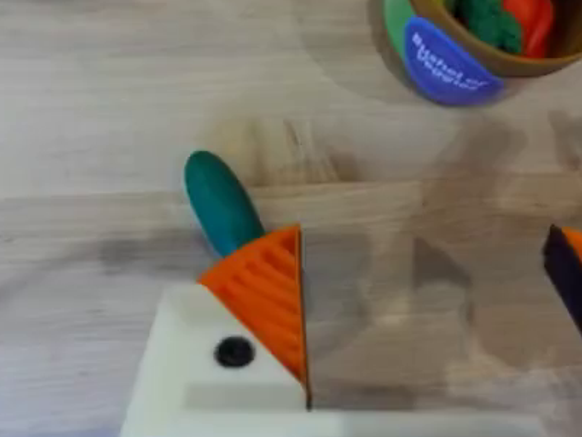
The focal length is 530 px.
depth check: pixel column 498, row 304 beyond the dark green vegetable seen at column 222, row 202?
Yes.
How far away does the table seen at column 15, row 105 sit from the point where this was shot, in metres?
Roughly 0.336 metres.
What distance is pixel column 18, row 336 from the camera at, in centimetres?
Roughly 32.0 centimetres.
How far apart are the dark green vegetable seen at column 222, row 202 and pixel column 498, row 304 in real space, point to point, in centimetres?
Roughly 20.1 centimetres.
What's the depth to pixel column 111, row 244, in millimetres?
Roughly 333 millimetres.
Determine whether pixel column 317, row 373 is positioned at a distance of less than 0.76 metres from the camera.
Yes.
